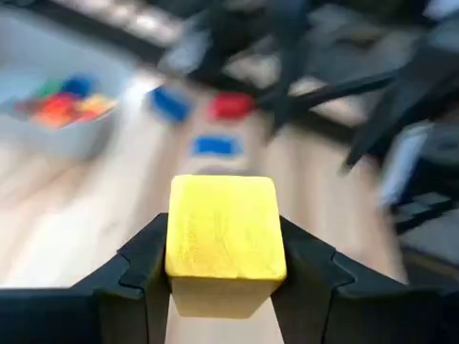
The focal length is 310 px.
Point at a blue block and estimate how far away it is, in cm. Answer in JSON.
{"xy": [173, 105], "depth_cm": 49.3}
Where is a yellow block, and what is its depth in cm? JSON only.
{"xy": [226, 268], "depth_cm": 7.6}
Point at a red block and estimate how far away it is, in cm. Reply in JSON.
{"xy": [232, 105], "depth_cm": 52.9}
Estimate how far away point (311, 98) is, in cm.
56.1
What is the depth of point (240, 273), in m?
0.075
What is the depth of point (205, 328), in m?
0.327
